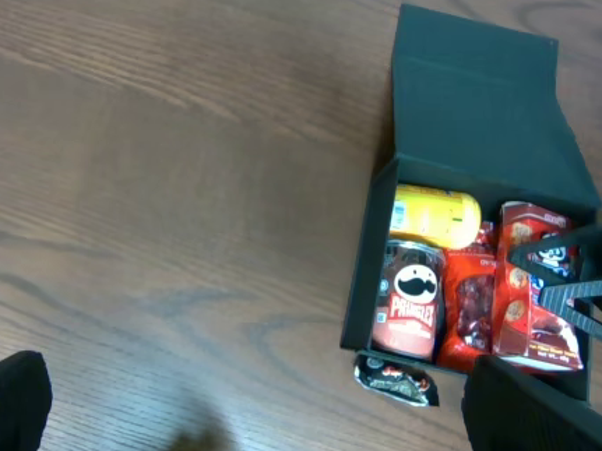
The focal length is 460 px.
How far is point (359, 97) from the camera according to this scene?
1.752 feet

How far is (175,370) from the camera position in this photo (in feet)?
1.435

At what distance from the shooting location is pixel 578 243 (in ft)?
1.329

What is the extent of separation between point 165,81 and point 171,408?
351 mm

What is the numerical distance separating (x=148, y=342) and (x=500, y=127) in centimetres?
42.3

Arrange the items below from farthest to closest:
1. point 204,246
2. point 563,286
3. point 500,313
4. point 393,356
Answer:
point 204,246 → point 500,313 → point 393,356 → point 563,286

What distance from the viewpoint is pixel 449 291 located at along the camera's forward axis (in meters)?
0.476

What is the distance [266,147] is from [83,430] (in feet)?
1.118

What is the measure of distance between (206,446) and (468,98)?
0.457m

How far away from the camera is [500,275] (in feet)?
1.469

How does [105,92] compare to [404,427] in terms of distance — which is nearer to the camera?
[404,427]

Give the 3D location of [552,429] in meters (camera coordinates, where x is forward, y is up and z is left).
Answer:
(0.072, -0.031, -0.037)

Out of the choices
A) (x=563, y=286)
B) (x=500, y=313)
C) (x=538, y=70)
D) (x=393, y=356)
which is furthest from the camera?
(x=538, y=70)

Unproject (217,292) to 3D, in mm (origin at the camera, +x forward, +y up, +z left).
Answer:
(460, -69, 87)

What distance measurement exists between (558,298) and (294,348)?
23.7 centimetres

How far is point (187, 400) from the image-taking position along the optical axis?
433 mm

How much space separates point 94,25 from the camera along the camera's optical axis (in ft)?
1.659

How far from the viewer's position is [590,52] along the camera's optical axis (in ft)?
1.948

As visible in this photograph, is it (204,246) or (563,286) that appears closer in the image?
(563,286)

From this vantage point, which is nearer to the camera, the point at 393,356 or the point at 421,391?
the point at 393,356

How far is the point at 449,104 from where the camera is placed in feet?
1.652

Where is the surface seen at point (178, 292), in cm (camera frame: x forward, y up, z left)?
(45.4, -6.8, 12.6)

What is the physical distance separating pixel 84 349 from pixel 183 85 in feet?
0.997
